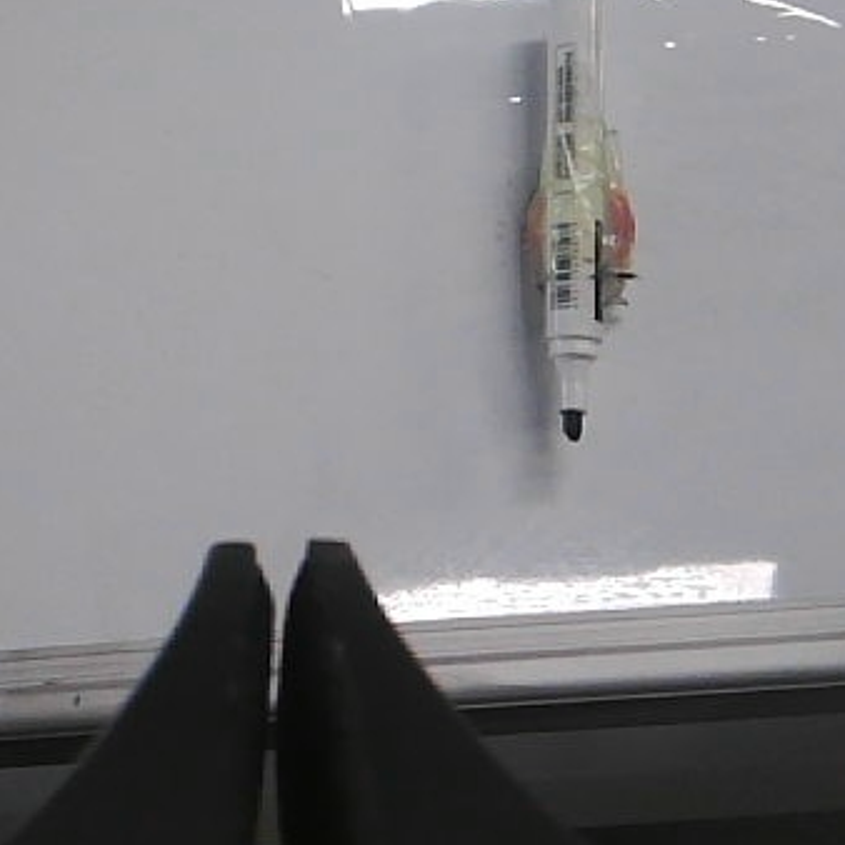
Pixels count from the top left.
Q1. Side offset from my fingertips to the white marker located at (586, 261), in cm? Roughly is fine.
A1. About 8cm right, I think.

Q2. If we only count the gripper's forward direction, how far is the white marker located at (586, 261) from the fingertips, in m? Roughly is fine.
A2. That'd be 0.20m.

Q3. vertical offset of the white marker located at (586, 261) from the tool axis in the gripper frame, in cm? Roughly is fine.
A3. Move the gripper 4cm down.

